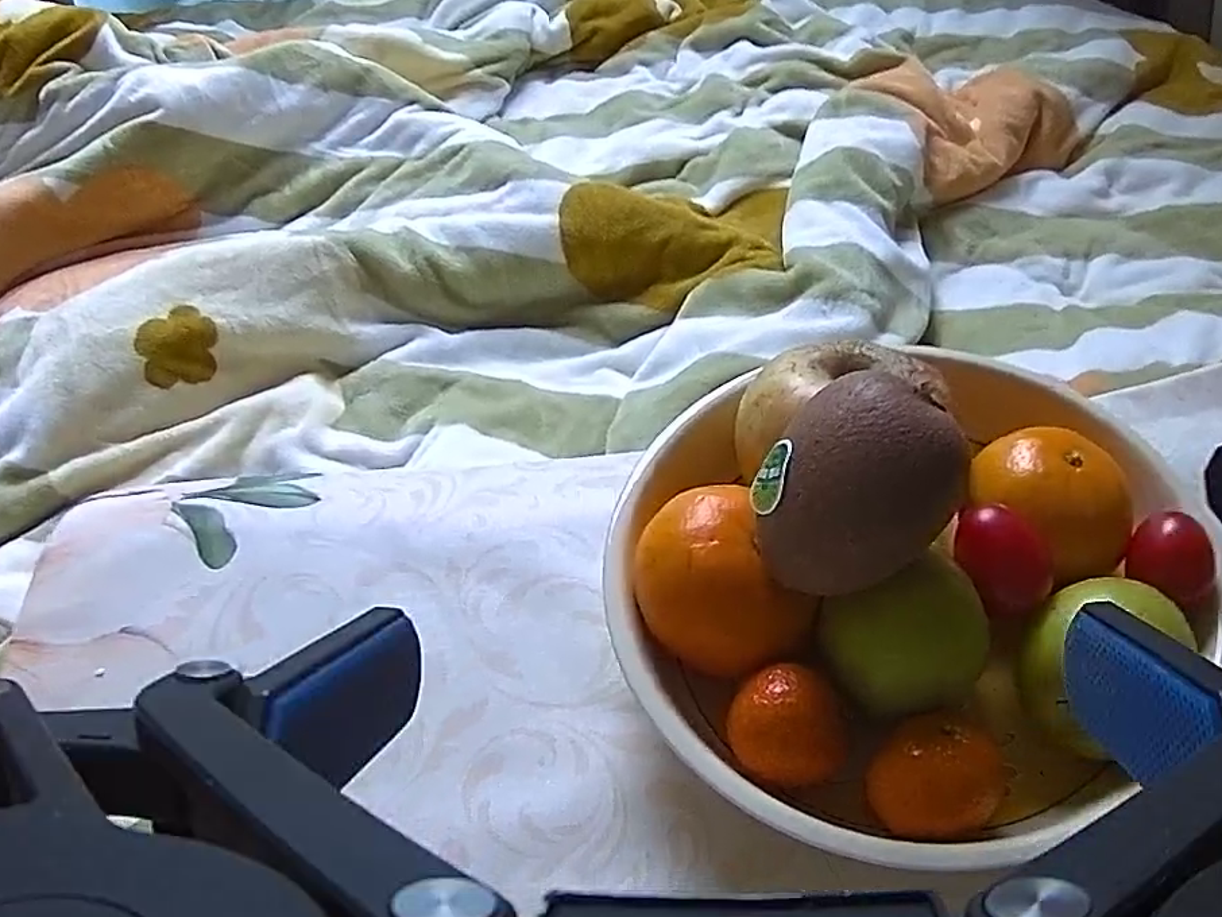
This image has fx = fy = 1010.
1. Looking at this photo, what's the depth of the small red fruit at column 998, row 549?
~27.4 centimetres
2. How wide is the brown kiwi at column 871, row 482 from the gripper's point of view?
~4.7 centimetres
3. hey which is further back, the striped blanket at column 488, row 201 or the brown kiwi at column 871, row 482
The striped blanket
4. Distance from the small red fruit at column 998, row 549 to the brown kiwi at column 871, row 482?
~5.0 centimetres
